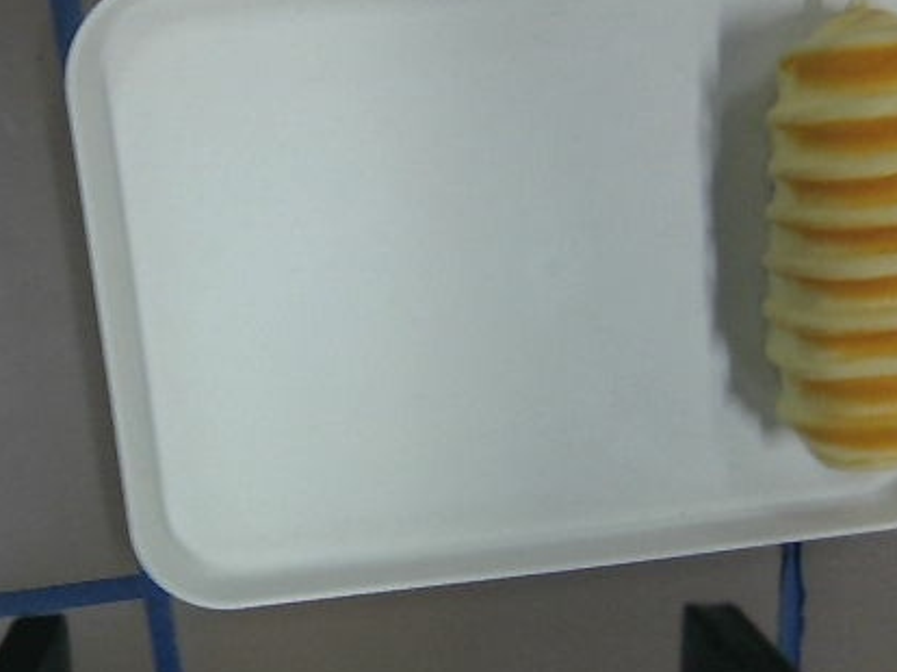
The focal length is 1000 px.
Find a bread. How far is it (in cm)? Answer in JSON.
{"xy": [876, 289], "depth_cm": 31.6}
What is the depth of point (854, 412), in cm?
33.0
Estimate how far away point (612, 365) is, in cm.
36.1
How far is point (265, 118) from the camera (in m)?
0.334
